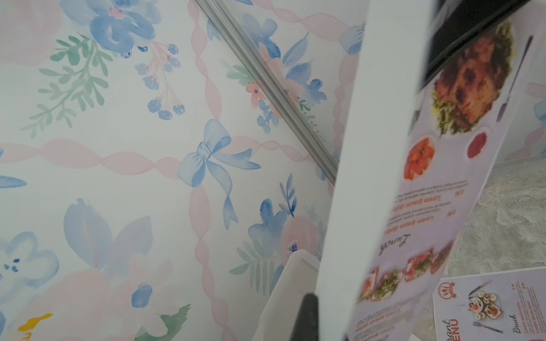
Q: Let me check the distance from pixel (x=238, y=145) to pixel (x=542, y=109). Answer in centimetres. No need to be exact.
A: 64
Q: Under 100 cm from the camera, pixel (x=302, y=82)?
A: Yes.
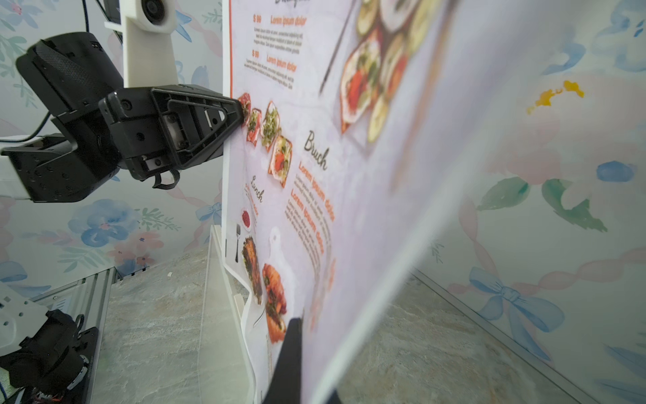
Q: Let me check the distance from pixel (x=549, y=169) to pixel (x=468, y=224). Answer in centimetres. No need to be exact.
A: 16
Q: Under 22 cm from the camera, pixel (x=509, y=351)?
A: No.
